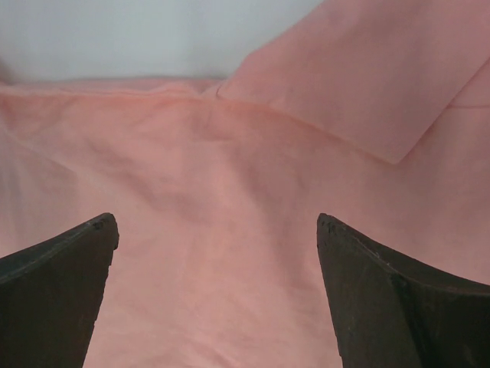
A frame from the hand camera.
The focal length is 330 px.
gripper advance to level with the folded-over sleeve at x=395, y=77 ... 65 mm.
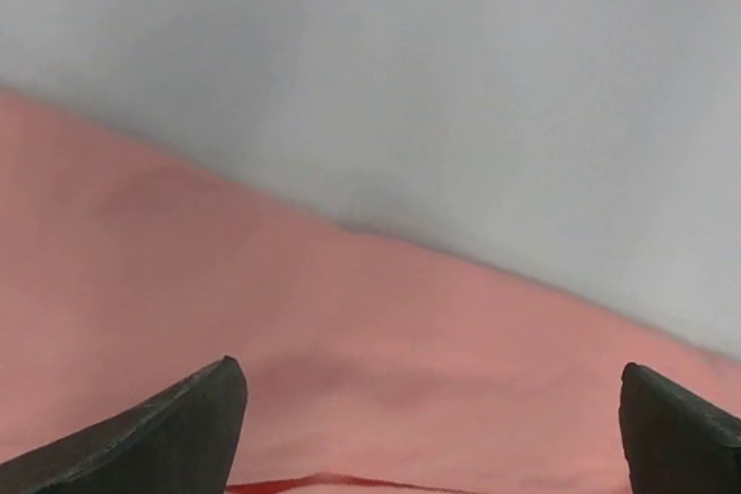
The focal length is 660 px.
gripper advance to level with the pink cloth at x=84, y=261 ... 72 mm.
